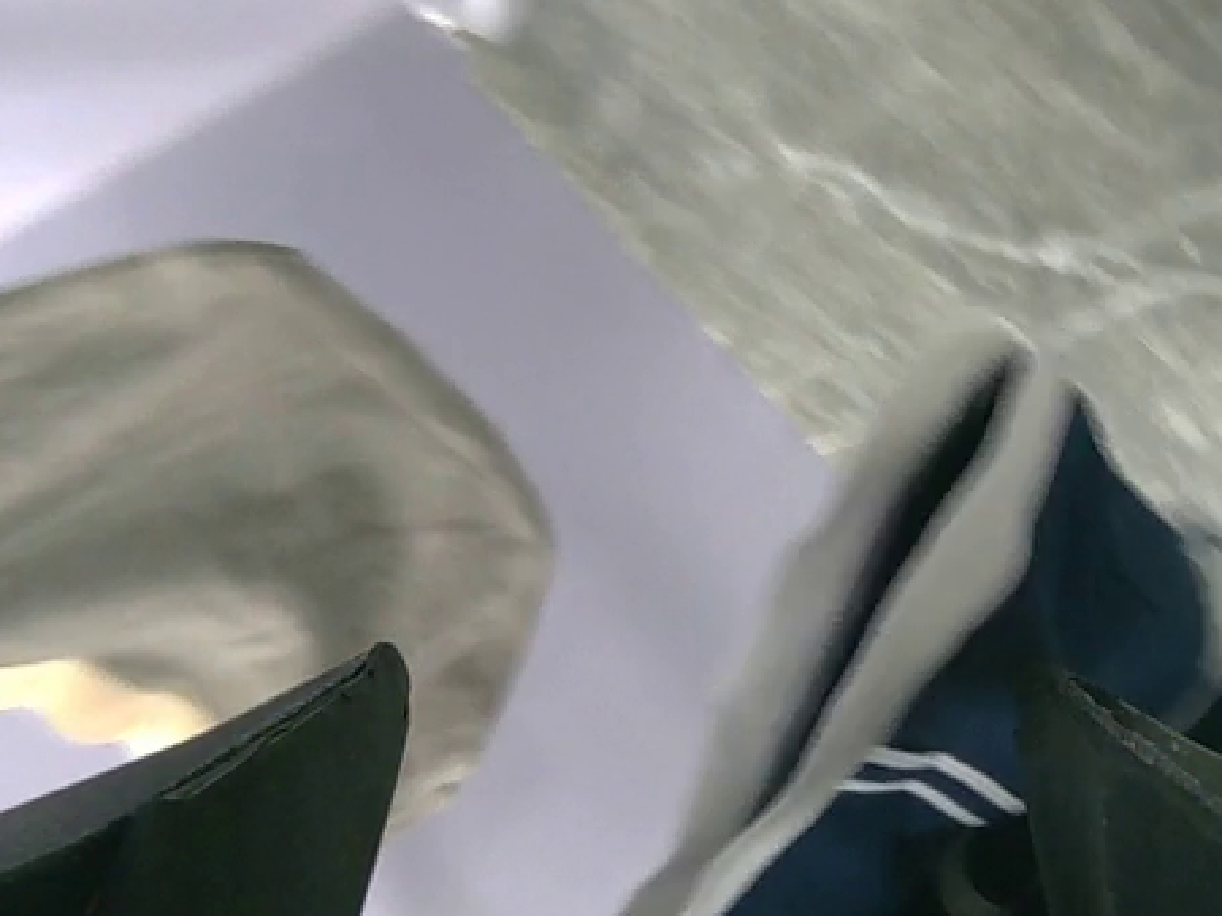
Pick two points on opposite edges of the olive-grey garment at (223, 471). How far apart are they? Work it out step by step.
Real size ≈ 17.7 cm
Endpoints: (154, 687), (293, 254)
Size in the image = √((293 − 154)² + (687 − 254)²) = 455 px
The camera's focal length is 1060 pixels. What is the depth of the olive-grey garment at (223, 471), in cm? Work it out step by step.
Distance from the camera = focal length × real size / size in the image = 1060 × 17.7 / 455 = 41.2 cm
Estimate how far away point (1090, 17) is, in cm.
30.1
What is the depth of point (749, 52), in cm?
42.9
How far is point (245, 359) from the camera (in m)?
0.402
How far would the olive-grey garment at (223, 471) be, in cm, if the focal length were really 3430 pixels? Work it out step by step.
Distance from the camera = focal length × real size / size in the image = 3430 × 17.7 / 455 = 133.4 cm
